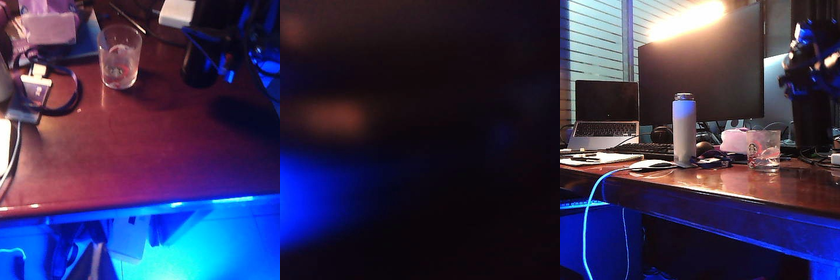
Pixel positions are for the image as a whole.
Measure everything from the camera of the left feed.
Q1. Euclidean distance, fingertips → the thermos at pixel (198, 60)?
A: 14.9 inches B: 7.2 inches
A1. A

Q2. How much reach is still needed along the approach axis to get level with the cup at pixel (119, 56)?
A: 33.1 inches B: 15.8 inches
A2. B

